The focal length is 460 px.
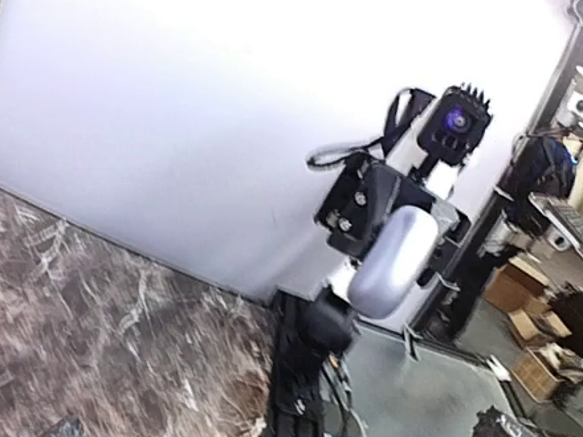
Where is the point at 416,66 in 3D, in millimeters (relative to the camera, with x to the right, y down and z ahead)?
(210, -250, 708)

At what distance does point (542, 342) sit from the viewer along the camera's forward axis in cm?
298.6

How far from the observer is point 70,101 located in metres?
0.746

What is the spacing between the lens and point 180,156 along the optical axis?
2.557 feet

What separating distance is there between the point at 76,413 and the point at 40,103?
0.585m

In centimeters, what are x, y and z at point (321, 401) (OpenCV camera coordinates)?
(4.5, 26.7, 62.6)

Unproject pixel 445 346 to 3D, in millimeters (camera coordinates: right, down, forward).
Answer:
(348, 287, 958)

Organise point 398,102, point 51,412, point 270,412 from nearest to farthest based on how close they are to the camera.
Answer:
point 398,102, point 51,412, point 270,412

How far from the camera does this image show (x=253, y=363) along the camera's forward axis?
65.5cm

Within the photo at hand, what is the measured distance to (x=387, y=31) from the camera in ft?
2.257

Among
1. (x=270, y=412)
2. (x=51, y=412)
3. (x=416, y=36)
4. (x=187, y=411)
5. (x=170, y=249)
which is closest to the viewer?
(x=51, y=412)

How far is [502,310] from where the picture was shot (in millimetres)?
3508

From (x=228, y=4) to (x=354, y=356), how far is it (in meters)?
0.638

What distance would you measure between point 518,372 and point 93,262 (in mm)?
2857

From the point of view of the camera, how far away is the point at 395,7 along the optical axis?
0.673 m

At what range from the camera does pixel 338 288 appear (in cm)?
61.4

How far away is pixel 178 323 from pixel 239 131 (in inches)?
13.10

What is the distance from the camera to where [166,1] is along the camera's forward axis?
2.227 feet

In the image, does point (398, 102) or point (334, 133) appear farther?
point (334, 133)

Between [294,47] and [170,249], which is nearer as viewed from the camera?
[294,47]

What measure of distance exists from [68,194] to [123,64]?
279mm

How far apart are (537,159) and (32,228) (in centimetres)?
87.8

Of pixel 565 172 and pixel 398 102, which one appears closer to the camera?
pixel 398 102
